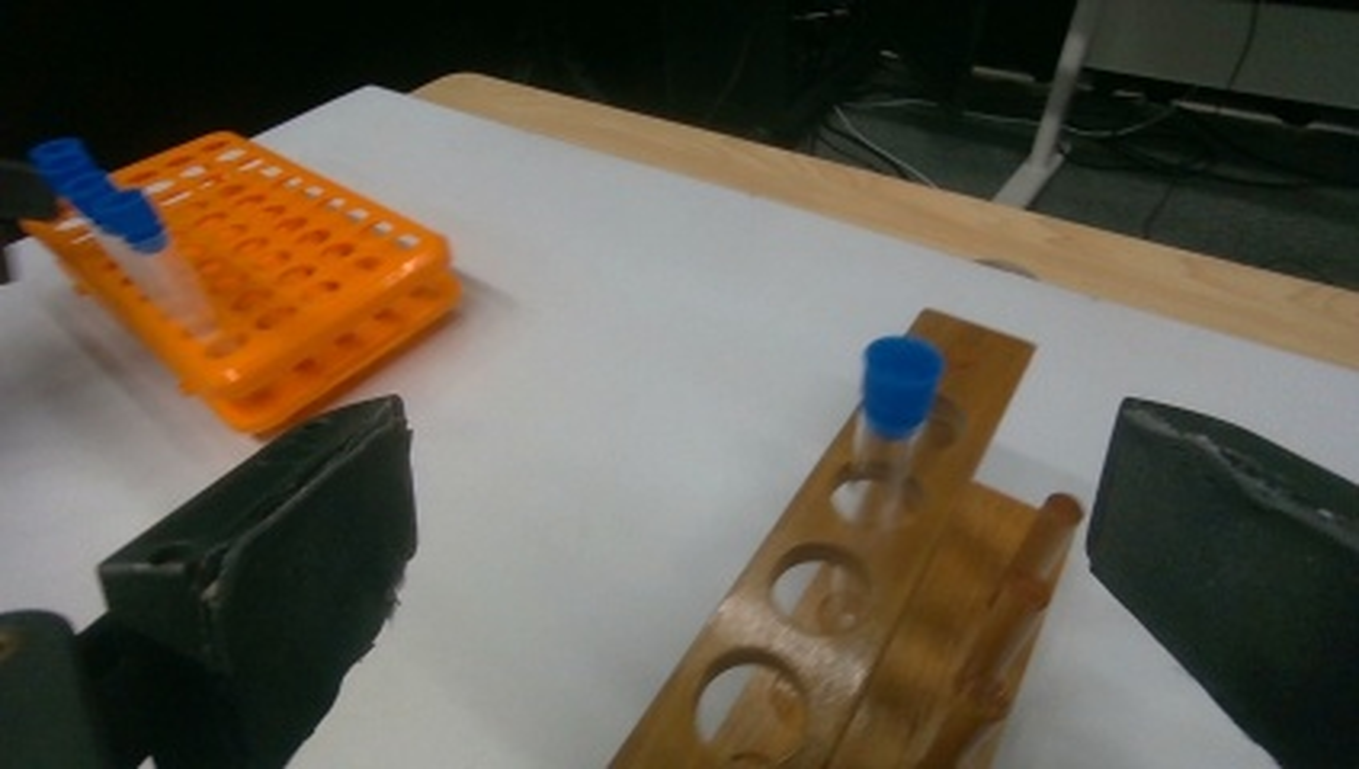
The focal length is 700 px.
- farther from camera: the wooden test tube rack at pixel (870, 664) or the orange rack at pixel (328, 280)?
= orange rack
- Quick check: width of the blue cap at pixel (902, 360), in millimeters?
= 15
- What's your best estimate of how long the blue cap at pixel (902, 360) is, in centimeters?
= 2.1
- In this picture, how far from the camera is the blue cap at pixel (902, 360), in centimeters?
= 14.8
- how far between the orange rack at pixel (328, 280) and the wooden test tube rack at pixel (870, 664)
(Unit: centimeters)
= 29.1
